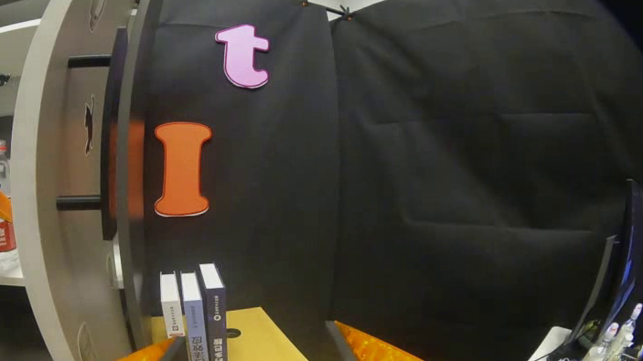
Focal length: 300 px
depth offset the point at <380, 261> relative to the point at <480, 328> (centimeters) = 26.4
